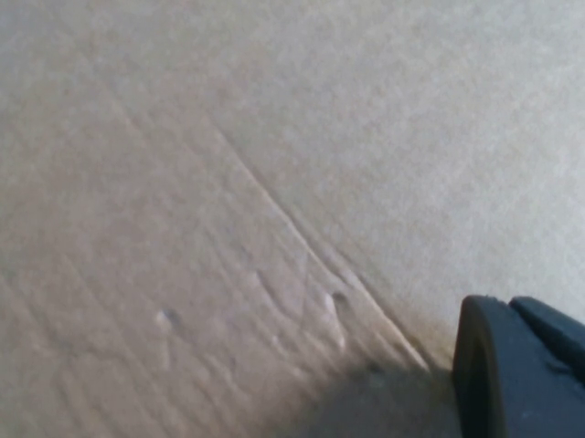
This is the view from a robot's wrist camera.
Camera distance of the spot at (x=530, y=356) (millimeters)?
Approximately 90 millimeters
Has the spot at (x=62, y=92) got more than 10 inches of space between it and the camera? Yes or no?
No
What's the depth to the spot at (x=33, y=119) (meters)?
Approximately 0.149 meters
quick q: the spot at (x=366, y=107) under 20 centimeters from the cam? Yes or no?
Yes
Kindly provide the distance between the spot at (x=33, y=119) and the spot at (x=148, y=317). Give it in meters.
Approximately 0.065 meters
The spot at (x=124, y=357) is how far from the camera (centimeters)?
Approximately 12.1 centimeters
